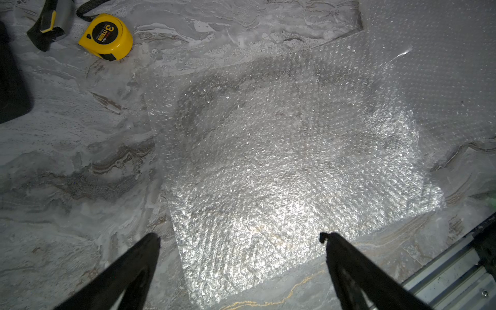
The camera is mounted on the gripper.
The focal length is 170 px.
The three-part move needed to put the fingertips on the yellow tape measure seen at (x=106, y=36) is 0.195 m left, 0.109 m up and 0.223 m forward.
